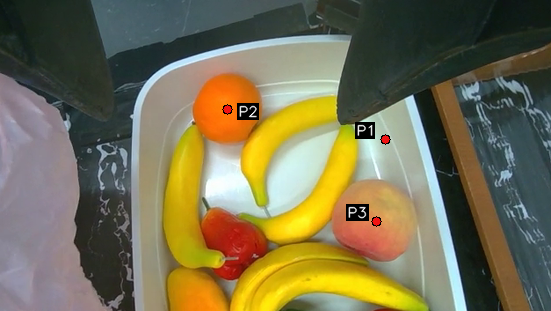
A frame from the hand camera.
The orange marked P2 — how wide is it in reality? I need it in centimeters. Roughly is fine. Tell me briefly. My estimate is 7 cm.
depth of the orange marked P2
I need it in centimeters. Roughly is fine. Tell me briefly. I'd estimate 39 cm.
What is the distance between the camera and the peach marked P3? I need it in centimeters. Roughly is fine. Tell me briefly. Estimated at 33 cm.
